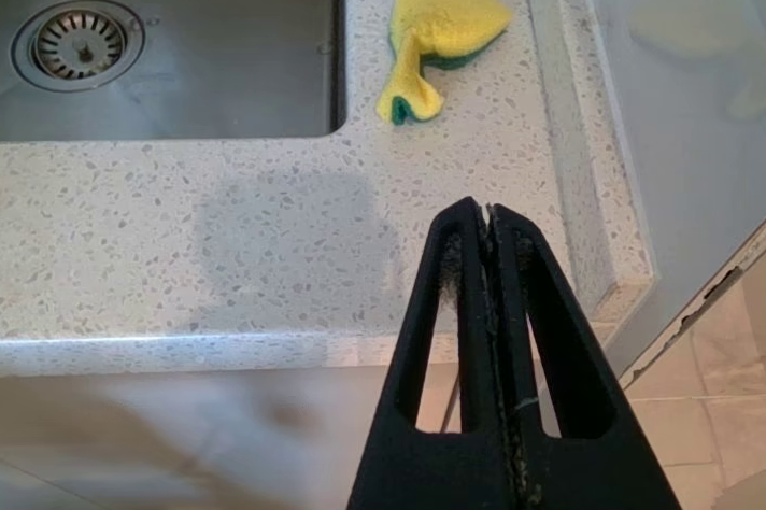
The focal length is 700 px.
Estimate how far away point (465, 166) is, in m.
0.334
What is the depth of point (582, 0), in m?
0.334
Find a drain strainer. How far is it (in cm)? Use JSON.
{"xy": [79, 44], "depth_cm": 63.5}
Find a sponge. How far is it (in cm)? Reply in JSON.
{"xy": [452, 17], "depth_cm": 35.5}
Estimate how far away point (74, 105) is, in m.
0.605
